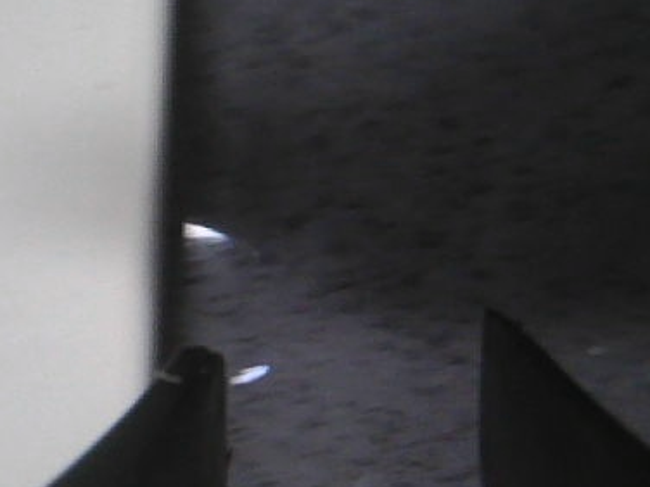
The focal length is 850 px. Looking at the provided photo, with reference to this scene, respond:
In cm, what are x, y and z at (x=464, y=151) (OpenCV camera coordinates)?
(2.6, -1.7, 16.0)

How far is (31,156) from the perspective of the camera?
0.530 ft

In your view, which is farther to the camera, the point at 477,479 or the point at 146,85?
the point at 477,479

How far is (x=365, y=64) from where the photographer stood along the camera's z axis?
156 mm

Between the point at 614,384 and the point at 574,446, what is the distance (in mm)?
94

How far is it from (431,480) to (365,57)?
3.47 inches

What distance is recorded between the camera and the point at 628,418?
17.5 cm

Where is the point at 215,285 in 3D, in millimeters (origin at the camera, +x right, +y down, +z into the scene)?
(-22, 8, 170)

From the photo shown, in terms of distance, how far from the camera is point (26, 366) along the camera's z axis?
0.175m

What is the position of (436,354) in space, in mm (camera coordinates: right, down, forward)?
(22, 22, 173)

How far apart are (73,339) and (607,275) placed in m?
0.106

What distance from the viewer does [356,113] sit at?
0.520 ft

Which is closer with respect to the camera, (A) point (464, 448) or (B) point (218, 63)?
(B) point (218, 63)

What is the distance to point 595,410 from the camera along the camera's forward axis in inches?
3.65

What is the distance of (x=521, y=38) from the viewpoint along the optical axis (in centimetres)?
15.3

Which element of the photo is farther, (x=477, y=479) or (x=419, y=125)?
(x=477, y=479)

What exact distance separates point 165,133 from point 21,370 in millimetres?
57

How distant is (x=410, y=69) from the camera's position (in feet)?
0.510

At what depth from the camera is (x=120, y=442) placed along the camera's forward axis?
0.090 m

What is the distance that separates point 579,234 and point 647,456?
0.085 meters
